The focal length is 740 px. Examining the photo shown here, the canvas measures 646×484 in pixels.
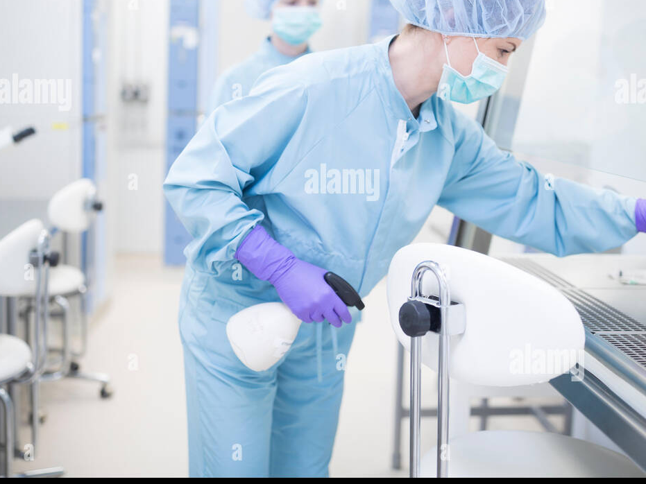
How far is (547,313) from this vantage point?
3.46ft

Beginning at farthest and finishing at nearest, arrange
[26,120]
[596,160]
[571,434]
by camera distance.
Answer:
[26,120], [571,434], [596,160]

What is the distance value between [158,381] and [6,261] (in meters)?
1.37

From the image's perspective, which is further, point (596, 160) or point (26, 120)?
point (26, 120)

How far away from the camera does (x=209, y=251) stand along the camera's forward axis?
1505mm

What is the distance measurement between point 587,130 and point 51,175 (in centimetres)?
284

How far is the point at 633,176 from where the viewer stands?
1.82 metres

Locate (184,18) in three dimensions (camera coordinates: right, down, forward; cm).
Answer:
(-96, -155, 510)

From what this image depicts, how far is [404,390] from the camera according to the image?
2962mm

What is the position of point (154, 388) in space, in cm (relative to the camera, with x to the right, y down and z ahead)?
(-75, 66, 335)

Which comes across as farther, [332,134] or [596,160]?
[596,160]

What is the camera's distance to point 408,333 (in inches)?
43.8

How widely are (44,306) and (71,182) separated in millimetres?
1590

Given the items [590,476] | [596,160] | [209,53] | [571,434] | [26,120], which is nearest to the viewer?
[590,476]

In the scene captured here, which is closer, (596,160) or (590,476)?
(590,476)

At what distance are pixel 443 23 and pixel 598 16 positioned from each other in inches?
30.4

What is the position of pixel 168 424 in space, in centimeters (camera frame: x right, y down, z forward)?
(-62, 73, 300)

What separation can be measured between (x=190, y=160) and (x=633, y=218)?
101 cm

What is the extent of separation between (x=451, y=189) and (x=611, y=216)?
38 cm

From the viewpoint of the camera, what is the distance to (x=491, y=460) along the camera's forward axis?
1337 millimetres

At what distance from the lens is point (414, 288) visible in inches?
45.3

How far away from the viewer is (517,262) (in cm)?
211

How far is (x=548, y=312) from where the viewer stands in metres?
1.05
